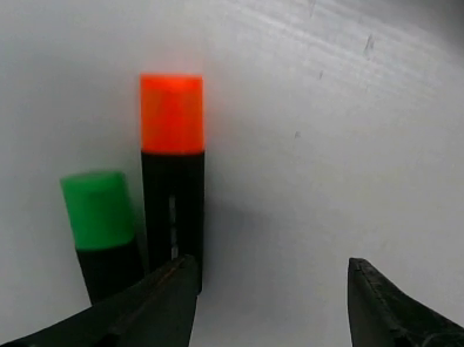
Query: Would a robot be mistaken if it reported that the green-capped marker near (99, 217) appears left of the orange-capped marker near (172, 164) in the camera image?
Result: no
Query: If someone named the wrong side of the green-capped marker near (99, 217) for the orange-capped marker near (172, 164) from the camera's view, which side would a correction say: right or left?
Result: right
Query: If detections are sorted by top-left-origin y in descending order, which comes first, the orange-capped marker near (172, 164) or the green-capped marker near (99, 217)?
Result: the green-capped marker
